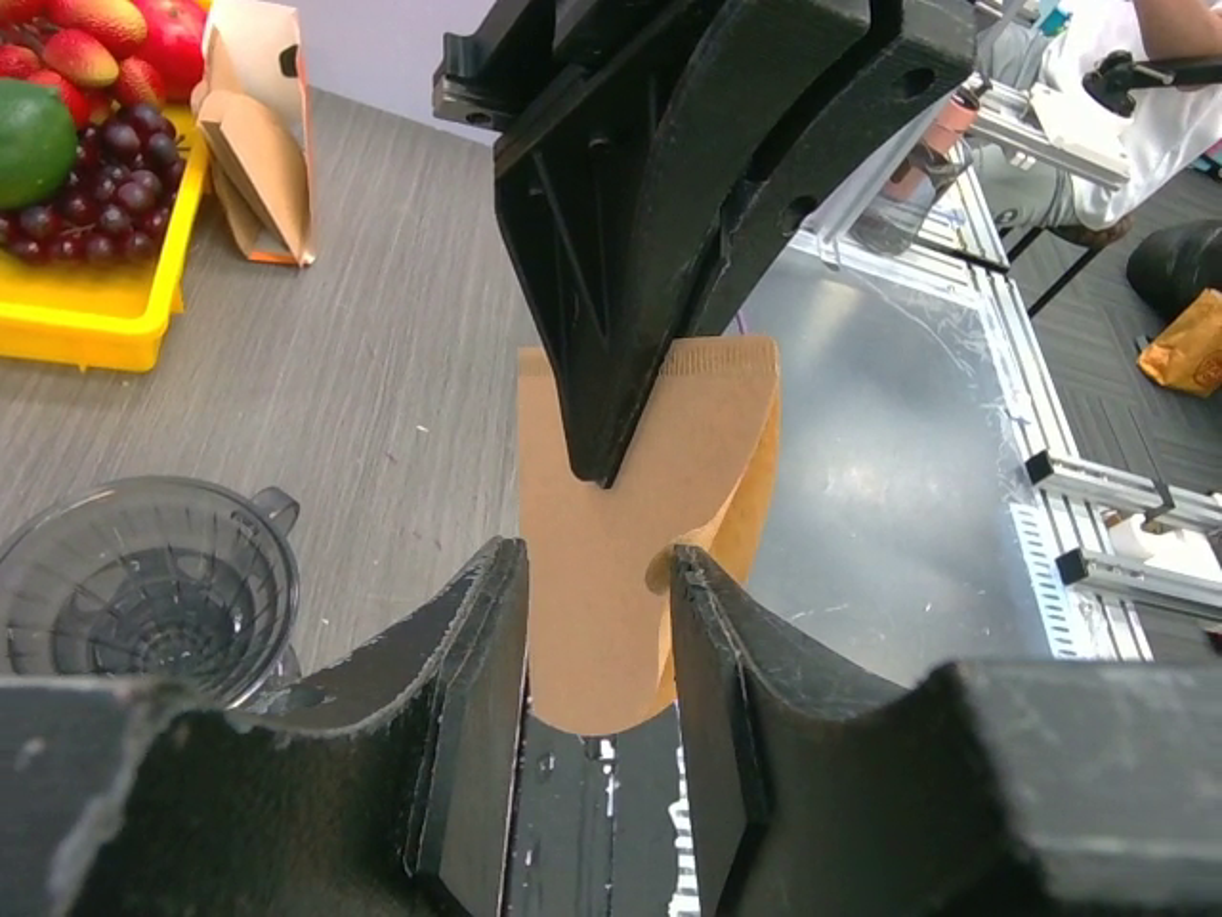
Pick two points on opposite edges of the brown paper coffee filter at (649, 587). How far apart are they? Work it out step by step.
True size ≈ 7.9 cm
Endpoints: (649, 402), (649, 717)
Apparent size = 717 - 402 = 315 px
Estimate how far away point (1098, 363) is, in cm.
254.9
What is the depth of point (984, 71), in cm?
131.7
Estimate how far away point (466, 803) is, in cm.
8.2
